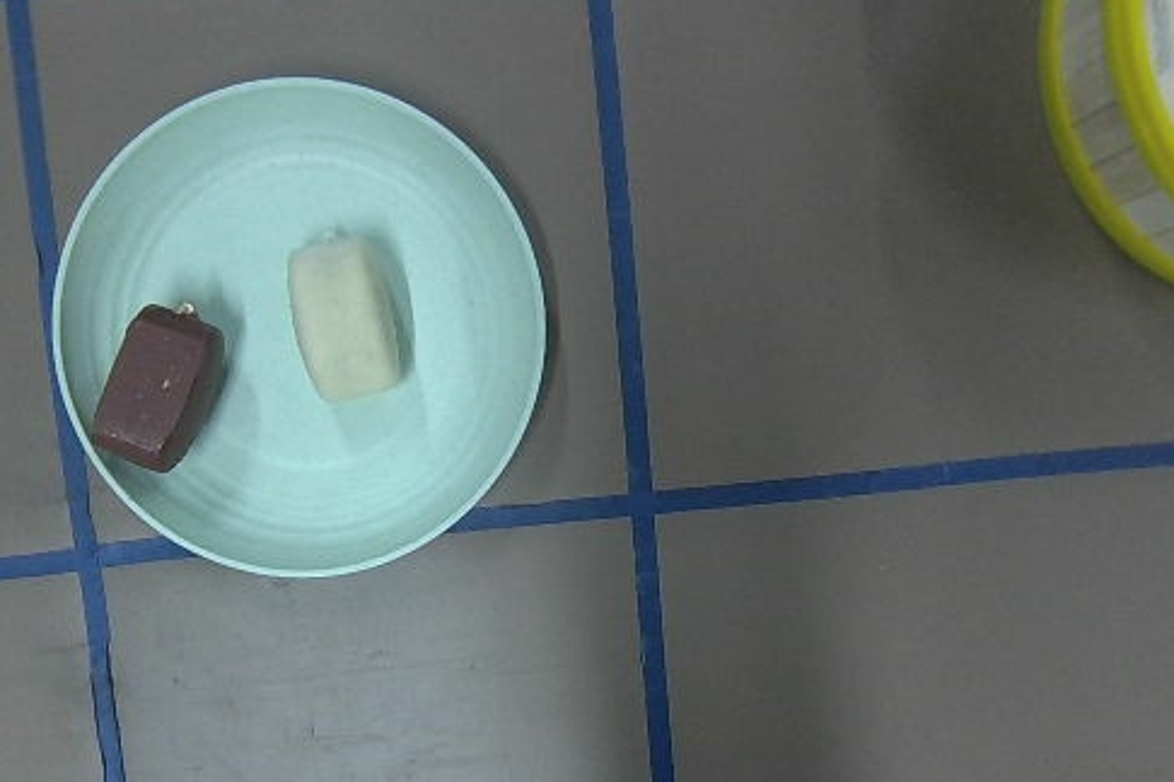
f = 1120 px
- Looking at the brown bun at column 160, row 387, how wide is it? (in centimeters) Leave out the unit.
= 4.1
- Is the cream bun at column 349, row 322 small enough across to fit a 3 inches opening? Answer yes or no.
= yes
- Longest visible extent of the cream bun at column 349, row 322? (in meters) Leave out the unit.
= 0.067
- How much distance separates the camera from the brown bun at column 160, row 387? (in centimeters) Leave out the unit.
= 43.5
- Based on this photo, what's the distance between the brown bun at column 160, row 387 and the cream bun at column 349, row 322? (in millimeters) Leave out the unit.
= 78
